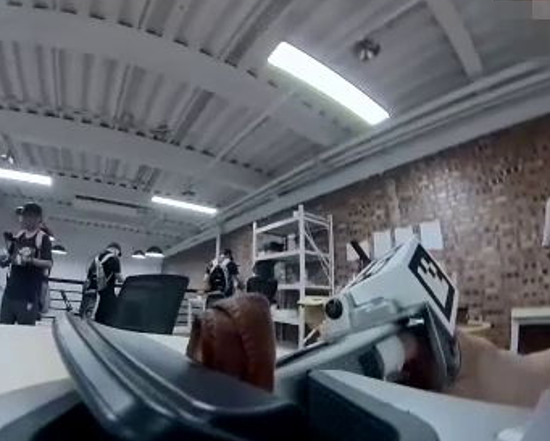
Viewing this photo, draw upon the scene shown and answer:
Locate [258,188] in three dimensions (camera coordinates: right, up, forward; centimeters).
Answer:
(-26.4, 55.3, 417.4)

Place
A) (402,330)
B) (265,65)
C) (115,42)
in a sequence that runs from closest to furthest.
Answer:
(402,330)
(115,42)
(265,65)

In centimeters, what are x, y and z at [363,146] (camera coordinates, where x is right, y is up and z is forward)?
(106.6, 88.3, 292.7)

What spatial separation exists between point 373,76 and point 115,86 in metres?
2.717

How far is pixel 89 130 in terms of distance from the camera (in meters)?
2.560

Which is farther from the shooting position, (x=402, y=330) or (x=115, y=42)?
(x=115, y=42)

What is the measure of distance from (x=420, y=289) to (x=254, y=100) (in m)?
2.623

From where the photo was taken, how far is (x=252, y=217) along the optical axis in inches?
184.68

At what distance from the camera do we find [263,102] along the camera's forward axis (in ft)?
8.195

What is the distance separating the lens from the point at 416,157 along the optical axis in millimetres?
2683

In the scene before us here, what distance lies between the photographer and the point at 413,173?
8.982 ft

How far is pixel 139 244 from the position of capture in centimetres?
475.2

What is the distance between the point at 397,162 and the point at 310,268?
173.6 centimetres

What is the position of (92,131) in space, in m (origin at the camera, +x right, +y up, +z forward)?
(-2.317, 1.280, 2.587)

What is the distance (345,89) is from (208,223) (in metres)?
3.884

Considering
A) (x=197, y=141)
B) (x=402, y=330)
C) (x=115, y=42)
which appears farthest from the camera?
(x=197, y=141)

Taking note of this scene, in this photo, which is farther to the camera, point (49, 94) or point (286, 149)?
point (286, 149)

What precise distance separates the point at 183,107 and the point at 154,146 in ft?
2.657

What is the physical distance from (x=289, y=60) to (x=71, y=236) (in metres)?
5.141

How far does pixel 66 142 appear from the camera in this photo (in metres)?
2.362

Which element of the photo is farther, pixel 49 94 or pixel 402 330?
pixel 49 94

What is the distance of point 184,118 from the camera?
2.890 metres

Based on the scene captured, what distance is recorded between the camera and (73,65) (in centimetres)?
174.7
